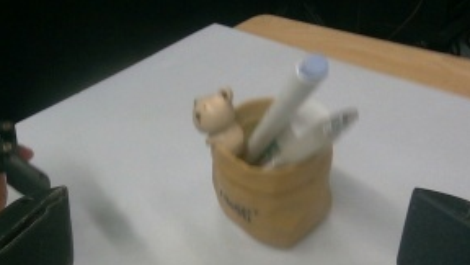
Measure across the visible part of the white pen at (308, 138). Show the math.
True span ≈ 1.5 cm
Opposite edges: (305, 128), (315, 154)
Apparent span = √((315 - 305)² + (154 - 128)²) = 28 px
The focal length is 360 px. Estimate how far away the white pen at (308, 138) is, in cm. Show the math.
Depth = focal length × true span / apparent span = 360 × 1.5 / 28 = 19.3 cm
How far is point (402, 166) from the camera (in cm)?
27.6
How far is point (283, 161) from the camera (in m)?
0.20
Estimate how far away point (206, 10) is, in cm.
108.9
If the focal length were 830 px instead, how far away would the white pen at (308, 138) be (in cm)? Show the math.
Depth = focal length × true span / apparent span = 830 × 1.5 / 28 = 44.5 cm
